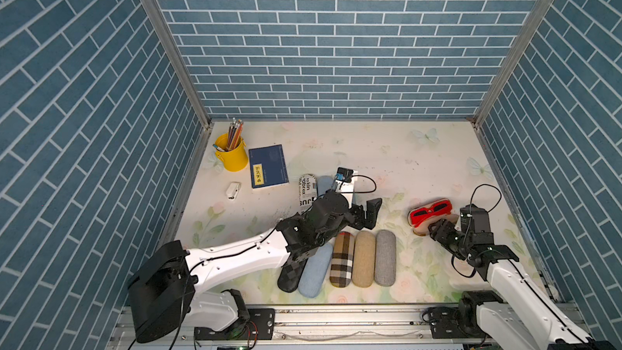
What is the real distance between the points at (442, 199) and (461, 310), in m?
0.34
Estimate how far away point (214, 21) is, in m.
0.93
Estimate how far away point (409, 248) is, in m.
0.89
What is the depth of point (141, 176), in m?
0.85
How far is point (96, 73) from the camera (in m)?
0.69
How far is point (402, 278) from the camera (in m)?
0.83
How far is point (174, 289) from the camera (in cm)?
40.9
